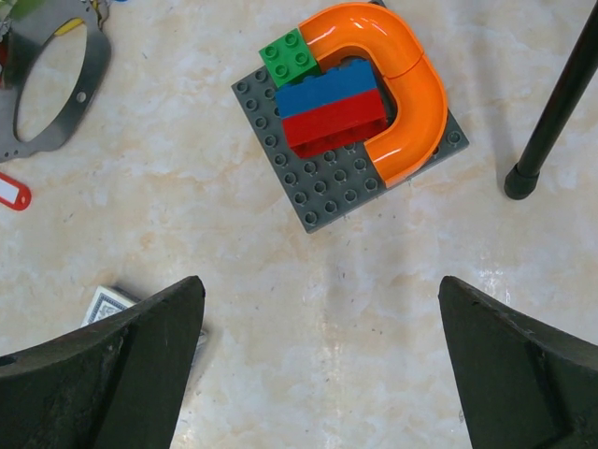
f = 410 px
Input: In standard pixel coordinates, does the red tag seen at (10, 192) have a larger x-coordinate than the grey baseplate?
A) no
B) yes
Output: A) no
Input: If the red tag seen at (10, 192) were pushed straight toward the grey baseplate, which way would it move from the camera's view, right or left?
A) left
B) right
Output: B) right
